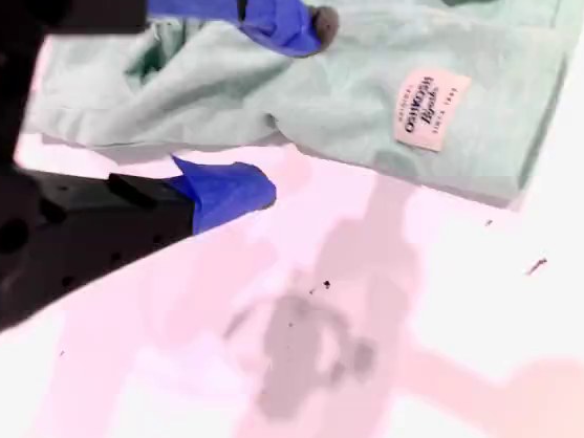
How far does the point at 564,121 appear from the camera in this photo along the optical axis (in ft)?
0.39

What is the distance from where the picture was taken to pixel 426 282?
144 millimetres

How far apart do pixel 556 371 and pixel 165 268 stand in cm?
16.8

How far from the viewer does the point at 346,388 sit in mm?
164

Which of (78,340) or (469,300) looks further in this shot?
(78,340)

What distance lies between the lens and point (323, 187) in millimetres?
167

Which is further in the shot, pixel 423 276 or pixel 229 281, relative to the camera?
pixel 229 281

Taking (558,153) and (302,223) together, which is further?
(302,223)

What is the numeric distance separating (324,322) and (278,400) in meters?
0.04

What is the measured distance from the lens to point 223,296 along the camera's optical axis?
0.659 ft

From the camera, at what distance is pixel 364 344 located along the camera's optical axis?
159 millimetres

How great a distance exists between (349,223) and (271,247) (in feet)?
0.13

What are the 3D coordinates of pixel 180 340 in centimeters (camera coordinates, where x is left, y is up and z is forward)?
(5.2, -6.2, 21.8)

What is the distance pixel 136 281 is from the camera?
238 mm

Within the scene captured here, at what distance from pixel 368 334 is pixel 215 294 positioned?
0.08 m

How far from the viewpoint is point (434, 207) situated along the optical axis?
0.14 meters

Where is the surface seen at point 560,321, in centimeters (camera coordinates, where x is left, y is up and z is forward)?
(-7.2, -3.0, 12.2)

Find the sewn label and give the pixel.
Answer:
(428, 111)
